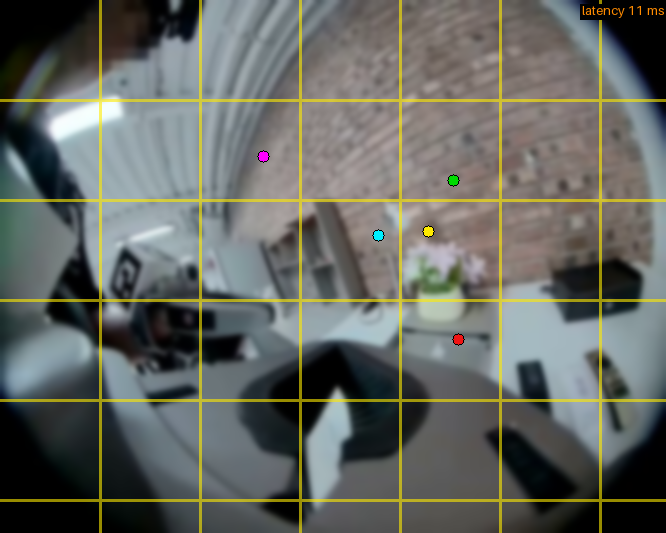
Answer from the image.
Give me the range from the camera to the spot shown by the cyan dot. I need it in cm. 73 cm
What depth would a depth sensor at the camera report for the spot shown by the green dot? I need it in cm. 43 cm
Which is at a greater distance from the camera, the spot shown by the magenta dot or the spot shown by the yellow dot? The spot shown by the magenta dot
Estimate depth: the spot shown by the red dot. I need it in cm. 29 cm
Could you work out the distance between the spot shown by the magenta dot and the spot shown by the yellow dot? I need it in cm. 154 cm
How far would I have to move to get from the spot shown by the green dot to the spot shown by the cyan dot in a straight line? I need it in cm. 39 cm
